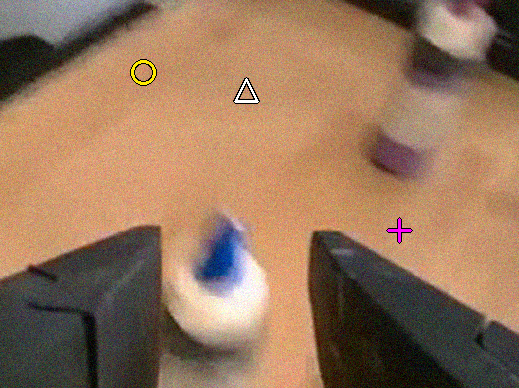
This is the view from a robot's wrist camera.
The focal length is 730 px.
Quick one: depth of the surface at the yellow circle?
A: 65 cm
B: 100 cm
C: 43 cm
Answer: C
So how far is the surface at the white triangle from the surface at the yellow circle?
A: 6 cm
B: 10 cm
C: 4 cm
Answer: A
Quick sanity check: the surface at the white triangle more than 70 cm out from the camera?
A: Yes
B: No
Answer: B
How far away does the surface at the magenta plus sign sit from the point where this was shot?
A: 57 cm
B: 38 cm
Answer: B
